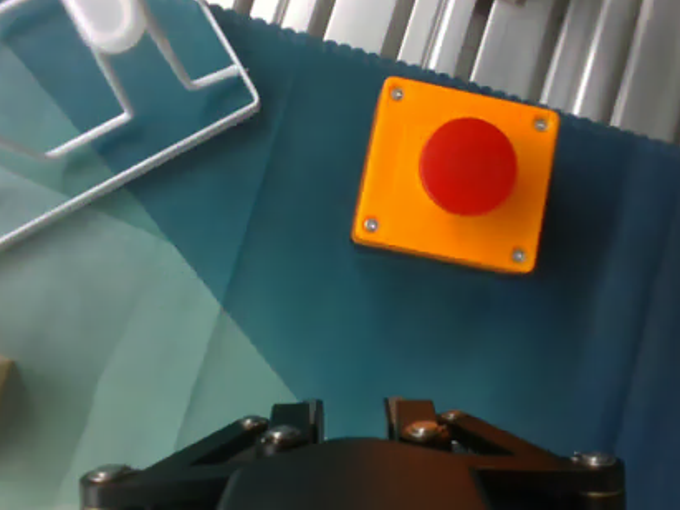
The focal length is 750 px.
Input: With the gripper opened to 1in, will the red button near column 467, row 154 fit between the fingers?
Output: No.
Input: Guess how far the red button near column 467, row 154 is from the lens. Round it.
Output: ~29cm.
